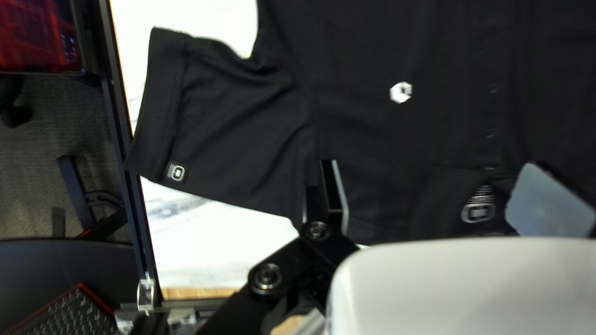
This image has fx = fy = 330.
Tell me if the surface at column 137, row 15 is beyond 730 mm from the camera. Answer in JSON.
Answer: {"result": false}
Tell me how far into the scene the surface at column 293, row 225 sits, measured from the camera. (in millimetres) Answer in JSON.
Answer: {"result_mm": 395}
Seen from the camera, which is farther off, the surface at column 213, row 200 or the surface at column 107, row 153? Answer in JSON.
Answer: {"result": "surface at column 107, row 153"}
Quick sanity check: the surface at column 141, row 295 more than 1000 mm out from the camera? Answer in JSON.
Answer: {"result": false}
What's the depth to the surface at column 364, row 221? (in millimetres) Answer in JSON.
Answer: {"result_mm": 397}
